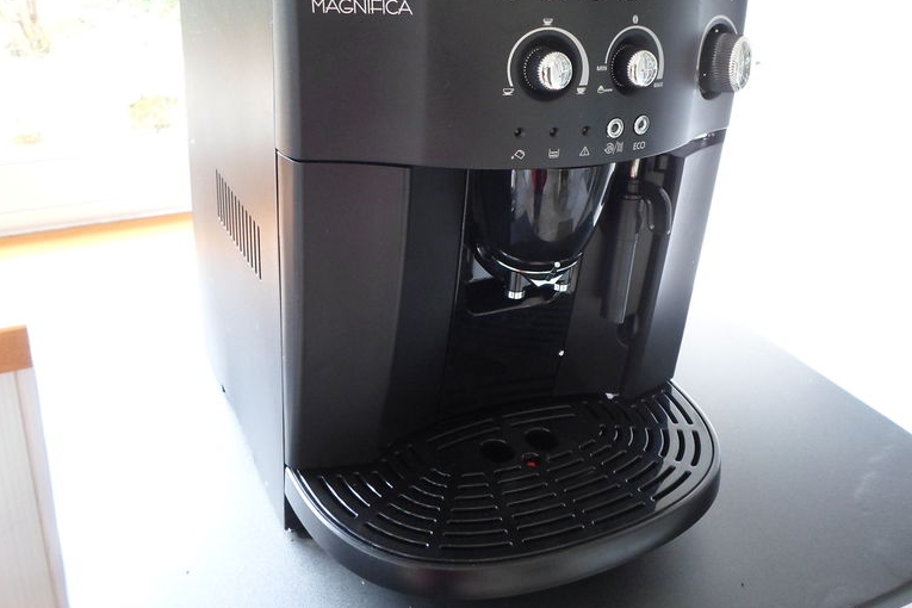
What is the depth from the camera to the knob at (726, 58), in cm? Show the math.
Edges: (718, 26), (718, 96)
Physical size across the line of sight ≈ 4.1 cm
Size in the image = 96 - 26 = 70 px
Focal length ≈ 860 px
Depth = focal length × physical size / size in the image = 860 × 4.1 / 70 = 50.4 cm
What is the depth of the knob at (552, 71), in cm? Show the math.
Edges: (522, 71), (575, 71)
Physical size across the line of sight ≈ 2.7 cm
Size in the image = 575 - 522 = 53 px
Depth = focal length × physical size / size in the image = 860 × 2.7 / 53 = 43.8 cm
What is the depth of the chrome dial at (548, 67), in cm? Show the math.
Edges: (519, 71), (576, 70)
Physical size across the line of sight ≈ 2.8 cm
Size in the image = √((576 - 519)² + (71 - 70)²) = 57 px
Depth = focal length × physical size / size in the image = 860 × 2.8 / 57 = 42.2 cm
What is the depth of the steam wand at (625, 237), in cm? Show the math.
Edges: (647, 172), (607, 320)
Physical size across the line of sight ≈ 9.6 cm
Size in the image = √((647 - 607)² + (320 - 172)²) = 153 px
Depth = focal length × physical size / size in the image = 860 × 9.6 / 153 = 54.0 cm
